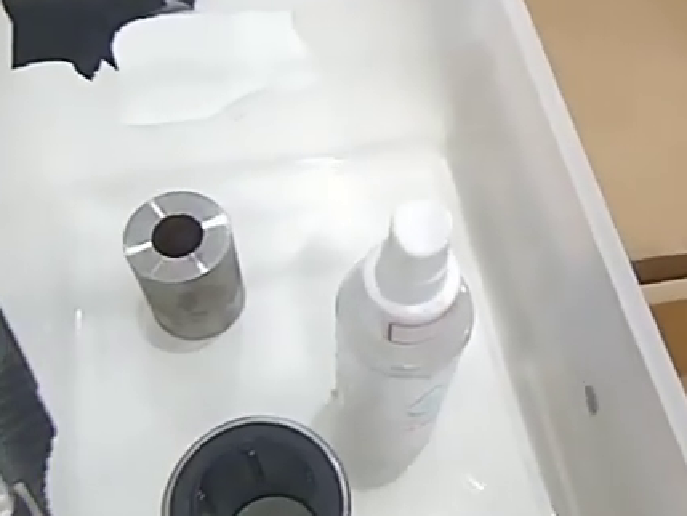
Let me know whether the metal cylinder located at <175, 242> exceeds 0.02 metres in width. (yes/no) Yes.
Which one's nearer, the metal cylinder located at <175, 242> or the white cap? white cap
Looking at this picture, how long is the metal cylinder located at <175, 242>, in m? No need to be exact. 0.06
Estimate the true distance between the metal cylinder located at <175, 242> and the white cap located at <410, 278>. Report lengths in m. No need to be exact. 0.13
